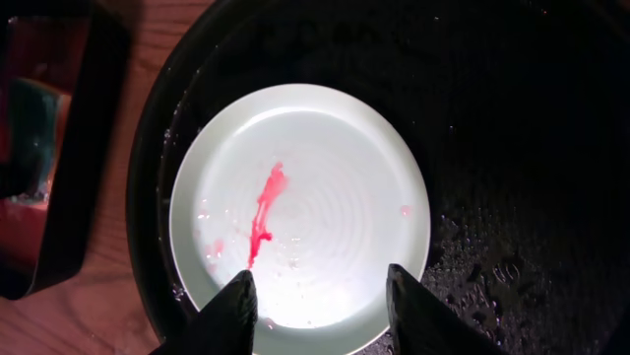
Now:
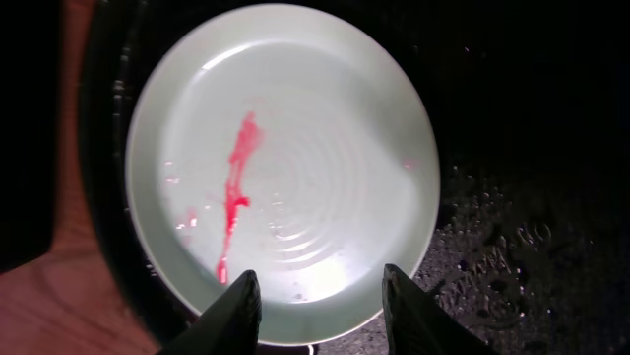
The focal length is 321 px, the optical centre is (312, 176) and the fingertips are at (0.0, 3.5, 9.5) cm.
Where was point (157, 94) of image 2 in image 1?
[202, 142]
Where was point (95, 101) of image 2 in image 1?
[148, 144]
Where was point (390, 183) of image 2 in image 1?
[391, 226]
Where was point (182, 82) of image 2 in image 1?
[225, 135]
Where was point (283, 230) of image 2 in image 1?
[299, 262]
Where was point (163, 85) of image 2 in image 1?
[209, 136]
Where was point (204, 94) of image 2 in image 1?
[242, 146]
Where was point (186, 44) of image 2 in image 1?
[232, 107]
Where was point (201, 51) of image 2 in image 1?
[243, 113]
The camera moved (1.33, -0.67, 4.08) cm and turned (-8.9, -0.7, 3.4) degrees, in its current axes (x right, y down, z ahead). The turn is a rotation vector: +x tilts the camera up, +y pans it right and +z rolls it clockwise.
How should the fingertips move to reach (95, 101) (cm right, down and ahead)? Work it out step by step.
Match in image 1: (148, 144)
Lens distortion: small
Without the rotation = (148, 144) rotated by (8.9, 0.7, -3.4) degrees = (146, 103)
Shift in x = 146 - 95 = 51 px
Pixels from centre = 146 - 312 = -166 px
Depth = (focal length * move right - pixels from centre * move ahead) / shift = (321 * 1.33 - (-166) * 4.08) / 51 = (426.93 - (-677.28)) / 51 = 1104.21 / 51 = 21.7 cm
Right of the camera = (x - centre x) * depth / focal length = (95 - 312) * 21.7 / 321 = -14.7 cm
Down from the camera = (y - centre y) * depth / focal length = (101 - 176) * 21.7 / 321 = -5.1 cm
Offset = (right, down, depth) - fingertips = (-14.7, -5.1, 21.7) - (0.0, 3.5, 9.5) = (-14.7, -8.6, 12.2) cm
Would the fingertips close on that exact spot? no
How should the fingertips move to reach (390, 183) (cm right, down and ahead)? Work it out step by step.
Match in image 1: (391, 226)
Lens distortion: small
Without the rotation = (391, 226) rotated by (8.9, 0.7, -3.4) degrees = (396, 171)
Shift in y = 171 - 183 = -12 px
Pixels from centre = 171 - 176 = -5 px
Depth = (focal length * move down - pixels from centre * move ahead) / shift = (321 * (-0.67) - (-5) * 4.08) / (-12) = (-215.07 - (-20.4)) / (-12) = -194.67 / (-12) = 16.2 cm
Right of the camera = (x - centre x) * depth / focal length = (390 - 312) * 16.2 / 321 = 3.9 cm
Down from the camera = (y - centre y) * depth / focal length = (183 - 176) * 16.2 / 321 = 0.4 cm
Offset = (right, down, depth) - fingertips = (3.9, 0.4, 16.2) - (0.0, 3.5, 9.5) = (3.9, -3.1, 6.7) cm
Would the fingertips close on that exact spot? no
